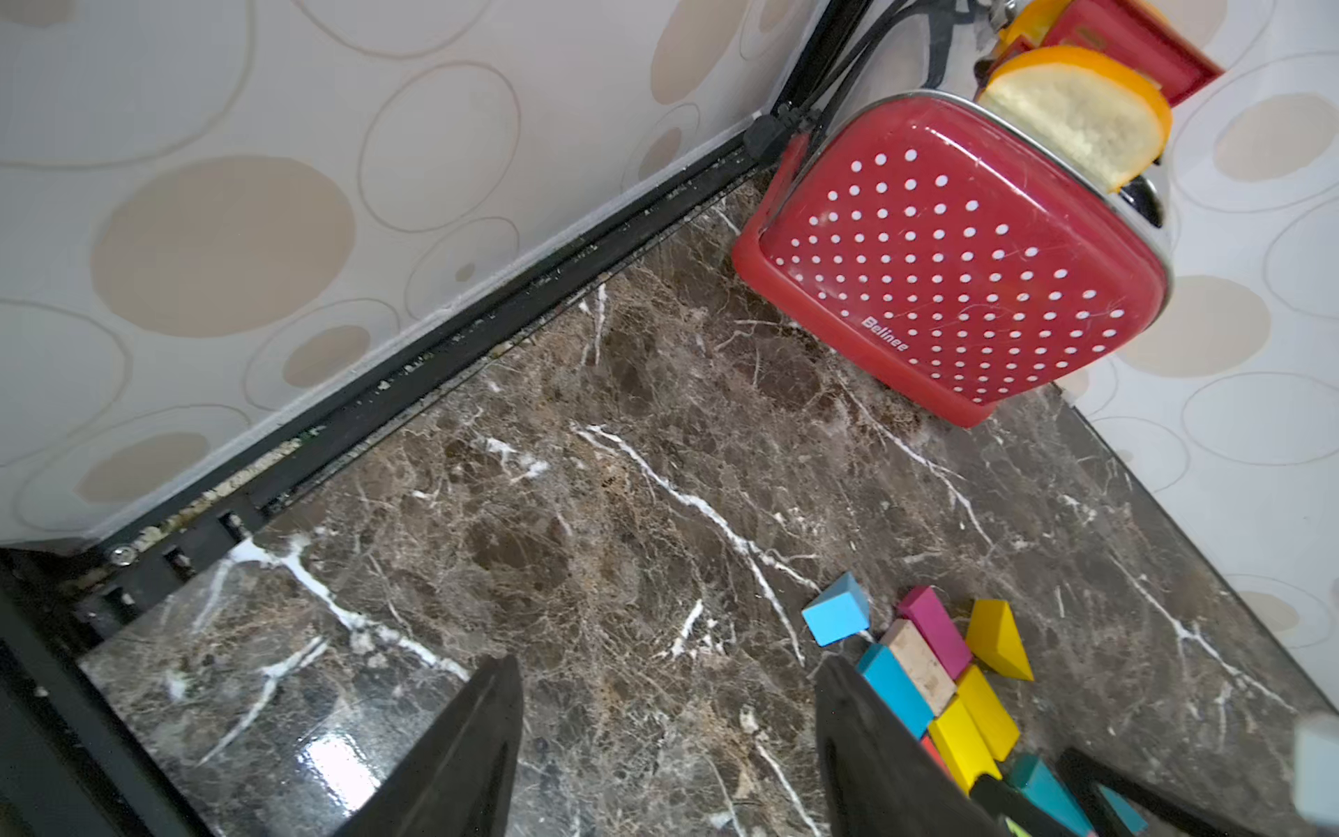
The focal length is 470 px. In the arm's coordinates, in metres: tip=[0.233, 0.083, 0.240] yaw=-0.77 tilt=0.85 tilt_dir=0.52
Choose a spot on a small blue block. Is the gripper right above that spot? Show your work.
Small blue block: at (839, 612)
Going straight down, the gripper lands at: (558, 623)
Error right in the picture ≈ 0.201 m
Error up in the picture ≈ 0.004 m
Picture right, in the arm's axes = (cos(yaw), sin(yaw)) = (cos(-0.77), sin(-0.77)) = (0.718, -0.696)
Picture up, in the arm's axes = (-sin(yaw), cos(yaw)) = (0.696, 0.718)
Move = error right * picture right + error up * picture up = 0.201 * (0.718, -0.696) + 0.004 * (0.696, 0.718) = (0.147, -0.137) m
Goal = tip + move = (0.233, 0.083) + (0.147, -0.137) = (0.380, -0.054) m
Distance to move = sqrt(0.147^2 + (-0.137)^2) = 0.201 m
Lined up (within 0.02 m)? 0.201 >= 0.02, so no
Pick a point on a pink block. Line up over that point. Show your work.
Pink block: at (918, 608)
Going straight down, the gripper lands at: (558, 623)
Error right in the picture ≈ 0.279 m
Error up in the picture ≈ 0.006 m
Picture right, in the arm's axes = (cos(yaw), sin(yaw)) = (cos(-0.77), sin(-0.77)) = (0.718, -0.696)
Picture up, in the arm's axes = (-sin(yaw), cos(yaw)) = (0.696, 0.718)
Move = error right * picture right + error up * picture up = 0.279 * (0.718, -0.696) + 0.006 * (0.696, 0.718) = (0.204, -0.190) m
Goal = tip + move = (0.233, 0.083) + (0.204, -0.190) = (0.437, -0.107) m
Distance to move = sqrt(0.204^2 + (-0.190)^2) = 0.279 m
Lined up to begin with (within 0.02 m)? 0.279 >= 0.02, so no
